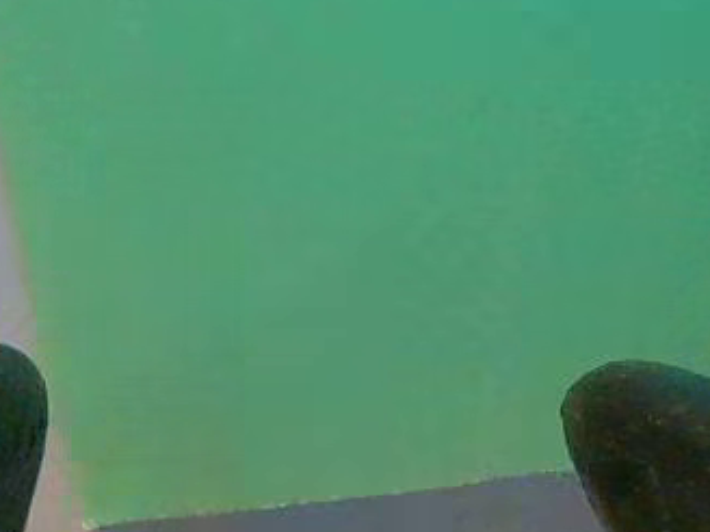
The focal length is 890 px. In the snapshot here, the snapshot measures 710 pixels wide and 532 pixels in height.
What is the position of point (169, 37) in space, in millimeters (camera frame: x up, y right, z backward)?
(69, -56, -265)

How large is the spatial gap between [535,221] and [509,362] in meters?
0.062

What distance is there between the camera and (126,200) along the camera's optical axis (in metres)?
0.288

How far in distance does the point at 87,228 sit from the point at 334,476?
0.508 feet

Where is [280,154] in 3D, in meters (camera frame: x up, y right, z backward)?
(0.036, -0.025, -0.291)

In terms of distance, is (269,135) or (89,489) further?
(89,489)

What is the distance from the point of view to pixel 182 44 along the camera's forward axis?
26.7 cm

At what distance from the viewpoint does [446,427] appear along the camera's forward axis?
14.52 inches

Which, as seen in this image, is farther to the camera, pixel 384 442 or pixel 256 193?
pixel 384 442

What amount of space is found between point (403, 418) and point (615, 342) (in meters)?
0.088

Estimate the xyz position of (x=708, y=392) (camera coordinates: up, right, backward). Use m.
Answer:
(-0.013, 0.034, -0.090)

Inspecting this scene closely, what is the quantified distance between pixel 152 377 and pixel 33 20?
0.444 feet

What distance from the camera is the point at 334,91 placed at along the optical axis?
0.934 ft

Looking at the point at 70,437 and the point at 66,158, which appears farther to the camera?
the point at 70,437

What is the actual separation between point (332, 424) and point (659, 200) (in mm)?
148

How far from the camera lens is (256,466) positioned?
360 mm

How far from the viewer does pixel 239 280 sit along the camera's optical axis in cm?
31.1

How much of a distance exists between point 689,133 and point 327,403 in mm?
162

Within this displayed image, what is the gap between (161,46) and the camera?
0.265 metres

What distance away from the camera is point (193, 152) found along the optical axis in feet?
0.933

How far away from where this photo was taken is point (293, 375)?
0.337 meters
